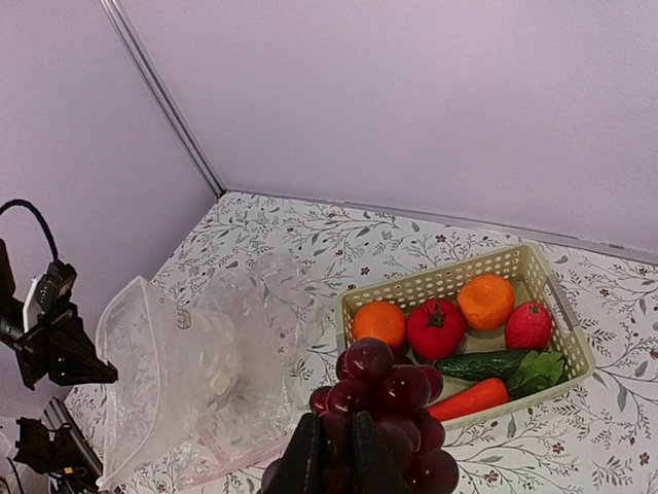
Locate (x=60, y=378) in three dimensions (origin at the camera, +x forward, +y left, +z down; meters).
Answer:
(0.279, 0.290, 0.143)

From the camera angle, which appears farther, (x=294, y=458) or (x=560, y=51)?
(x=560, y=51)

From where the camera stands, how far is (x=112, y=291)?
74.1 centimetres

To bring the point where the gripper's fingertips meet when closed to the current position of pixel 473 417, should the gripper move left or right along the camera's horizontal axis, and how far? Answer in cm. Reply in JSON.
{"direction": "right", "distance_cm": 14.8}

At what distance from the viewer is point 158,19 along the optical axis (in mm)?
579

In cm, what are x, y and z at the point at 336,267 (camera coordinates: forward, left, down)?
(63.1, -1.1, 3.9)

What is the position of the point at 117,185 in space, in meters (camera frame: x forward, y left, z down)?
(0.720, 0.506, -0.141)

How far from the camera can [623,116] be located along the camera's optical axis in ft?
1.087

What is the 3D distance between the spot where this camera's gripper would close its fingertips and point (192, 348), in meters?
0.310

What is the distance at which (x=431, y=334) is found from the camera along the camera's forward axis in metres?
0.417

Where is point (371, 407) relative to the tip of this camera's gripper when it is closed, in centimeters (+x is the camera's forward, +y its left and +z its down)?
(2.4, -1.4, 0.6)

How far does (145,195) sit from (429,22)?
0.738 m

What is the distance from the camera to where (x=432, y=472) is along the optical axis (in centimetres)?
10.2

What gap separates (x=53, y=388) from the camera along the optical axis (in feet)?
2.014

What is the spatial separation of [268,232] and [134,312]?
44.8 cm

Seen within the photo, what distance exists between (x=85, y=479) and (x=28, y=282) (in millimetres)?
425

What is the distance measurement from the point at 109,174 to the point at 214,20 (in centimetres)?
42.3

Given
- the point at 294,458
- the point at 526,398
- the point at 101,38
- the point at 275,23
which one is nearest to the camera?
the point at 294,458

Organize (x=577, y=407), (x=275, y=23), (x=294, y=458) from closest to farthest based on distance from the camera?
1. (x=294, y=458)
2. (x=577, y=407)
3. (x=275, y=23)

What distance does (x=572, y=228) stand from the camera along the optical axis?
0.507 meters

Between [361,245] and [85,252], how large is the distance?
621mm

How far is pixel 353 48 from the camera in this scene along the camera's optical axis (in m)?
0.476

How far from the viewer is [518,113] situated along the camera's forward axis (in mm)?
424

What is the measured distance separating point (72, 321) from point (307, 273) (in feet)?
1.366

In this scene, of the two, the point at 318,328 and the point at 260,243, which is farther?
the point at 260,243

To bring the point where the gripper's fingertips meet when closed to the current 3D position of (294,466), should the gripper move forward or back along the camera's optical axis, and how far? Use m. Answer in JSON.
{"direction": "back", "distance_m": 0.029}

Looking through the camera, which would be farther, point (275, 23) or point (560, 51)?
point (275, 23)
